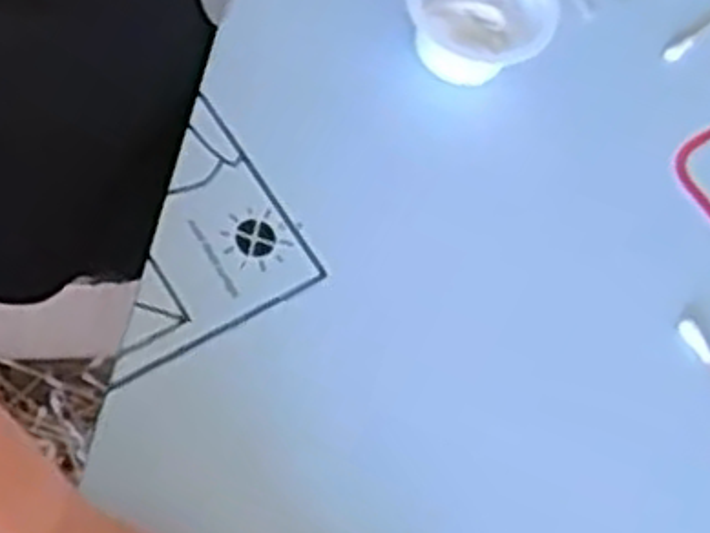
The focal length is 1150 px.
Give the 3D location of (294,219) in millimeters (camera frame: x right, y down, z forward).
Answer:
(-21, -16, 399)

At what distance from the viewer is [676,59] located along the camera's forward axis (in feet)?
1.516

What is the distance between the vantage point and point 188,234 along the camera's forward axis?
39.3cm

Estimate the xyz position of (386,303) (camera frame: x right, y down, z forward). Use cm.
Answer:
(1.0, 1.2, 39.4)

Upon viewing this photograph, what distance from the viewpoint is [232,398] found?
1.213 ft

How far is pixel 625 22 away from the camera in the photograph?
46.4cm

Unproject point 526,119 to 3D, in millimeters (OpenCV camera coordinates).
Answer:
(62, -55, 435)

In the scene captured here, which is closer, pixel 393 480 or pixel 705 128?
pixel 393 480

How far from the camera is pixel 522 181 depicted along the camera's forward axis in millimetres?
423

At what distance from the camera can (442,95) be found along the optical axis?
1.423ft

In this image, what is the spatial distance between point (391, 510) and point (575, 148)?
154 mm

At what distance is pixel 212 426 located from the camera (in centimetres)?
36.4

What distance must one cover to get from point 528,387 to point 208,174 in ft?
0.422

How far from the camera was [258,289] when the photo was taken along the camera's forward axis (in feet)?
1.270

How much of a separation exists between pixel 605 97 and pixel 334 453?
17.7cm

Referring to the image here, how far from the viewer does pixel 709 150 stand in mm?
445

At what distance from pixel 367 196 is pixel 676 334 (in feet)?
0.374

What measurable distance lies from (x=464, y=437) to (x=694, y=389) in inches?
3.27

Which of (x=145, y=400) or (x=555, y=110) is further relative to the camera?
(x=555, y=110)

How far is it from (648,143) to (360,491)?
17.4cm
